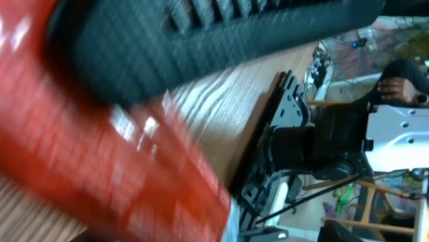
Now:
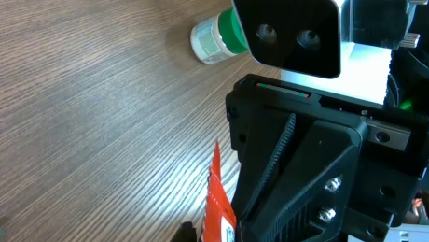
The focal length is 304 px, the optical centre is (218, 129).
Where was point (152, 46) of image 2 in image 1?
out of view
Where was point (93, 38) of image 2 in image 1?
out of view
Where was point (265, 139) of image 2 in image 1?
moved
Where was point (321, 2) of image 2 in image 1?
moved
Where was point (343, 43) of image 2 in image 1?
moved
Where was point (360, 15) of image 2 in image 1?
moved
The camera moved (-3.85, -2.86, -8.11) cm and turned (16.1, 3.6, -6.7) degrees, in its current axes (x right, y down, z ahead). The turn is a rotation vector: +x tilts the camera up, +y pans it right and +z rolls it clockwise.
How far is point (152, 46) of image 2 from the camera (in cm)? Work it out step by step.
In image 1: out of view, so can't triangulate
Depth ≈ 41.2 cm
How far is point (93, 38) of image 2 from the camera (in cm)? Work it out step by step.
In image 1: out of view, so can't triangulate
Depth ≈ 34.4 cm
